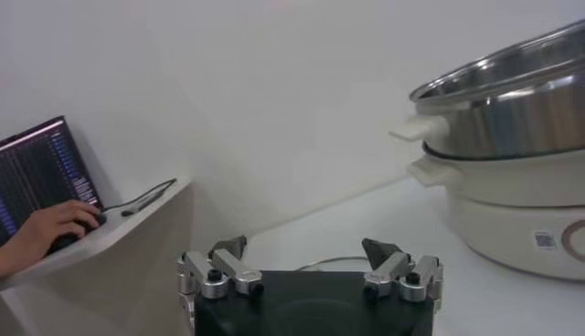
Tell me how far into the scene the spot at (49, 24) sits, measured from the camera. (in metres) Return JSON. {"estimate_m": 0.694}
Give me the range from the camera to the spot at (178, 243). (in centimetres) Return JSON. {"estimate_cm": 81.1}
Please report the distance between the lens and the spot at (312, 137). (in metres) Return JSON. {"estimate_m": 0.716}
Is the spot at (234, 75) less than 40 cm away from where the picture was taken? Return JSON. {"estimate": false}
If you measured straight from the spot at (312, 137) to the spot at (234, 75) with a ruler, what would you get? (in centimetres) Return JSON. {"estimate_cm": 23.0}
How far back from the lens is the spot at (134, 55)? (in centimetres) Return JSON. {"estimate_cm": 69.7}
